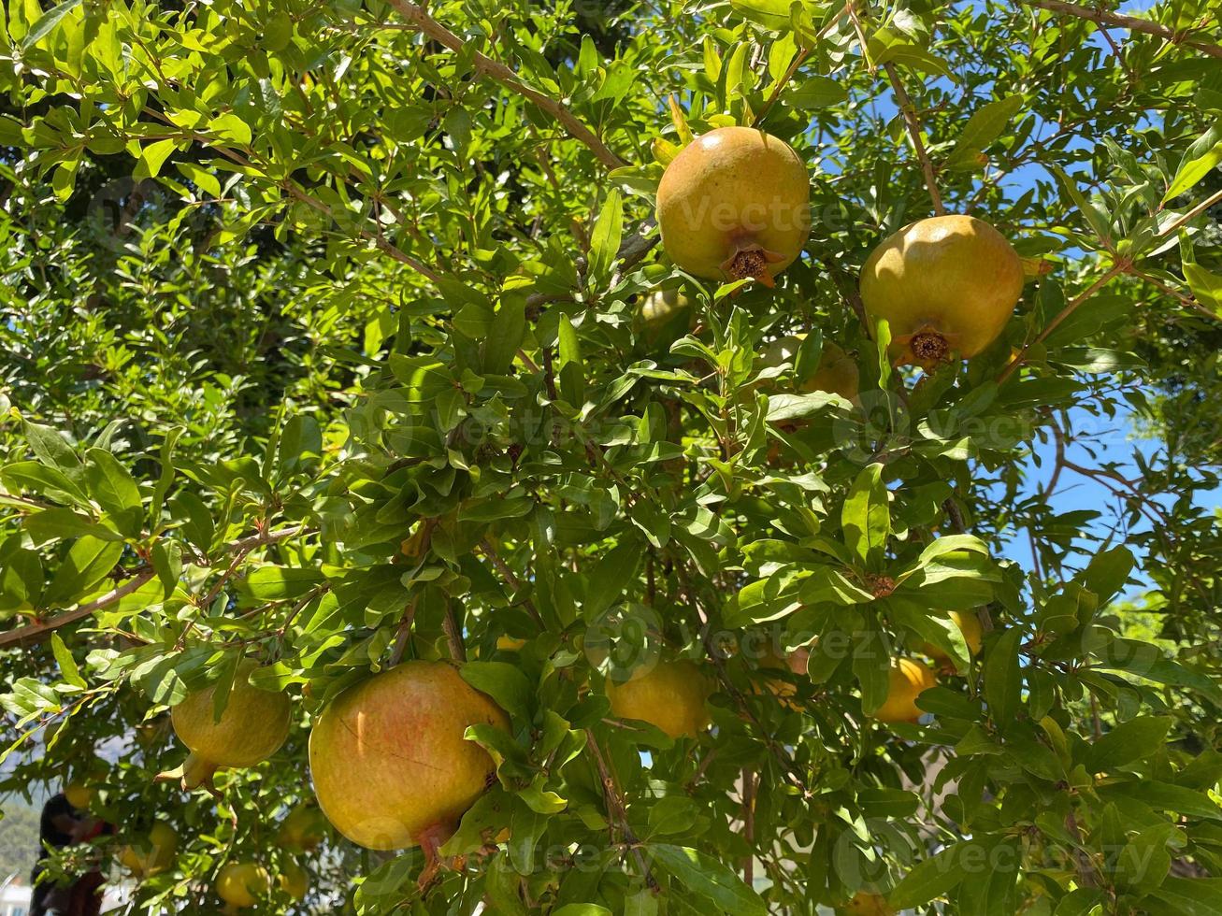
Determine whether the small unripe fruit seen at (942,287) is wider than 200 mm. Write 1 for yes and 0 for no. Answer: 0
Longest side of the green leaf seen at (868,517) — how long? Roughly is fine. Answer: 45 mm.
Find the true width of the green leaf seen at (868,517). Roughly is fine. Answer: 22 mm.
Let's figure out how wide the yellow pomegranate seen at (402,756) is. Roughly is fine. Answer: 85 mm.
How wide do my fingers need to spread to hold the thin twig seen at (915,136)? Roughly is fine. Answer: 4 mm.
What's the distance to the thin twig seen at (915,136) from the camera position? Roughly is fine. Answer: 714 mm.
